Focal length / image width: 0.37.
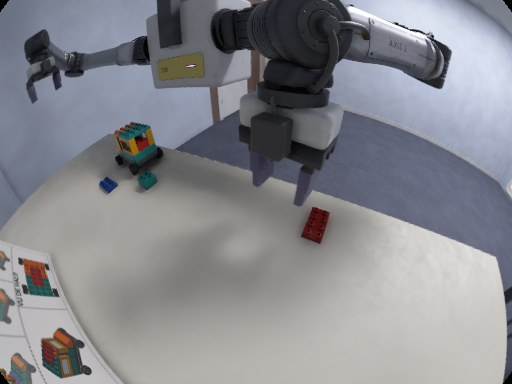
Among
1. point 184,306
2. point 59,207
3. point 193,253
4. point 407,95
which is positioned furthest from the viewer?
point 407,95

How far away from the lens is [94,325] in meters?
0.143

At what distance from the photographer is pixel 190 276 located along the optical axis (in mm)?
222

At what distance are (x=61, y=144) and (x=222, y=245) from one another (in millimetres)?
1529

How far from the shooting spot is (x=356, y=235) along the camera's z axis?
0.267 metres

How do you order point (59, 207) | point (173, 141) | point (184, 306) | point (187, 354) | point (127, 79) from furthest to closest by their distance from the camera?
1. point (173, 141)
2. point (127, 79)
3. point (59, 207)
4. point (184, 306)
5. point (187, 354)

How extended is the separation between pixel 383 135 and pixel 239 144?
228.4 cm

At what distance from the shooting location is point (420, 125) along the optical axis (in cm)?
254.2

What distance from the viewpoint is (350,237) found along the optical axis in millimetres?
265

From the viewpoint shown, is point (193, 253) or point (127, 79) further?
point (127, 79)

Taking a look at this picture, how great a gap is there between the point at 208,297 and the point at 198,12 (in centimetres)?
58.6

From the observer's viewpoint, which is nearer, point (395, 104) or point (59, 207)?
point (59, 207)

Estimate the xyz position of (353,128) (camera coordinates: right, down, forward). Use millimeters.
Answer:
(1496, -975, 2517)

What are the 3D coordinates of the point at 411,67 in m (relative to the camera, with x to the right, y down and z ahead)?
(0.199, -0.159, 0.144)

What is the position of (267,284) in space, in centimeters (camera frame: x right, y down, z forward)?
(1.4, 11.6, 21.7)

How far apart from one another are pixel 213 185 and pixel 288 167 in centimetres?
141.5

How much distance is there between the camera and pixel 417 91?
221.0 cm

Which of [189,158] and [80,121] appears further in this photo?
[80,121]

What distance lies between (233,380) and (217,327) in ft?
0.222

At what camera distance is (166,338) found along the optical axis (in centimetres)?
15.6

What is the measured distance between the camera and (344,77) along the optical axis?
2821 mm

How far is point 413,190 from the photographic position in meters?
1.476

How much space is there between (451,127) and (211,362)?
4645 mm
